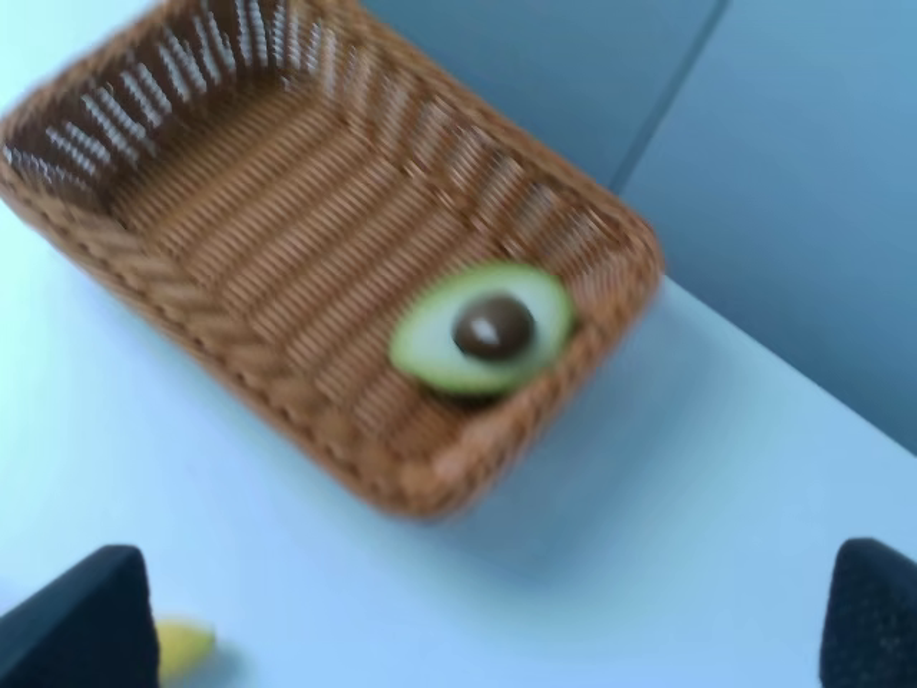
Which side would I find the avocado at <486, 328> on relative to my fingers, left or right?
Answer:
Right, I think.
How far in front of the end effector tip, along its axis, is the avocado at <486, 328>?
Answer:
Something like 28 centimetres.
